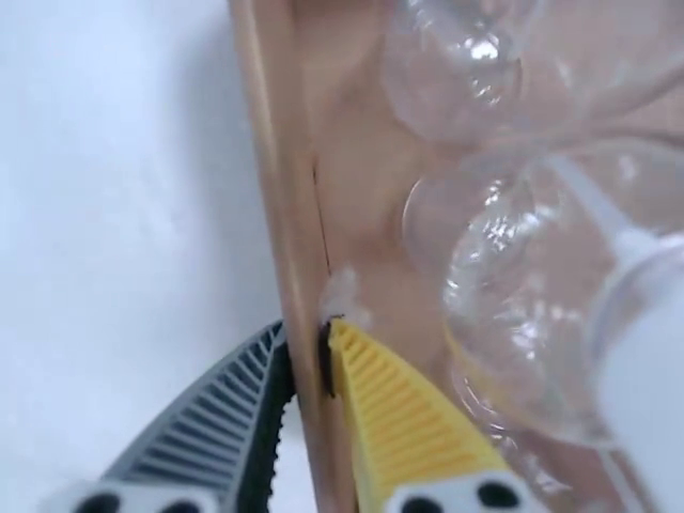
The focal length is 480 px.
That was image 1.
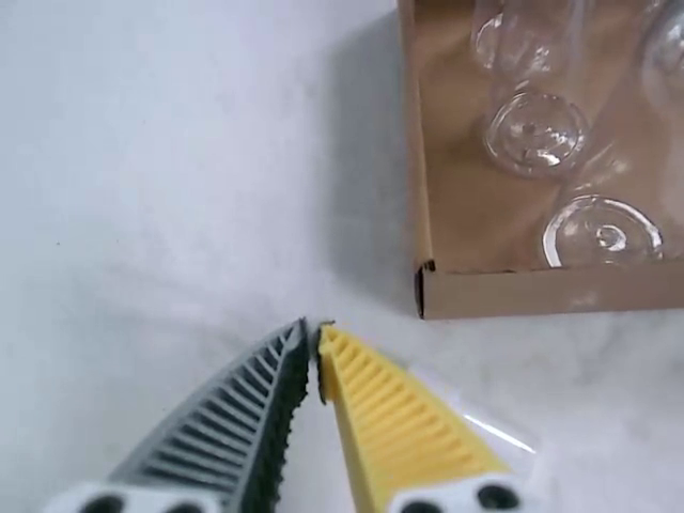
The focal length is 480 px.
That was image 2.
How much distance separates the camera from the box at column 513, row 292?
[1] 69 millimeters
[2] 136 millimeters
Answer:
[2] 136 millimeters
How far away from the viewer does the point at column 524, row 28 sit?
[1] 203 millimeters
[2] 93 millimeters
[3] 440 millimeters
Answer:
[1] 203 millimeters
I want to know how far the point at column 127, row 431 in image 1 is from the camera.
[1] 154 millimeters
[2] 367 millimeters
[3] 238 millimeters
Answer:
[1] 154 millimeters
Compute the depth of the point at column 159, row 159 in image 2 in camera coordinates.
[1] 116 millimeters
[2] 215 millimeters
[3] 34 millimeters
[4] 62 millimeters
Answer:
[2] 215 millimeters
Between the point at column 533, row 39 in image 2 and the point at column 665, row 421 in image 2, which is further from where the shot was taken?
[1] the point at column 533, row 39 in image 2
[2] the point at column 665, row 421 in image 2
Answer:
[1] the point at column 533, row 39 in image 2
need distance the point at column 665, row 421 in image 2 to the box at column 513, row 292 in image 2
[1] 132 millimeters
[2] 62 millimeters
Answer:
[2] 62 millimeters
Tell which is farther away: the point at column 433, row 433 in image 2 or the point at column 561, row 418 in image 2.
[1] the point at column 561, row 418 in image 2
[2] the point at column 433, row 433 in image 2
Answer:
[1] the point at column 561, row 418 in image 2
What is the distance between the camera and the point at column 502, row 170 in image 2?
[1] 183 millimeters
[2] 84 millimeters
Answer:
[1] 183 millimeters
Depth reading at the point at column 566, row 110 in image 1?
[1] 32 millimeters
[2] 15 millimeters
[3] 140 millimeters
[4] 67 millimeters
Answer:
[3] 140 millimeters
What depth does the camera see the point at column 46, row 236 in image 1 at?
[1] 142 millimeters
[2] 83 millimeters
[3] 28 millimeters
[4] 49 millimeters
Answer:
[1] 142 millimeters
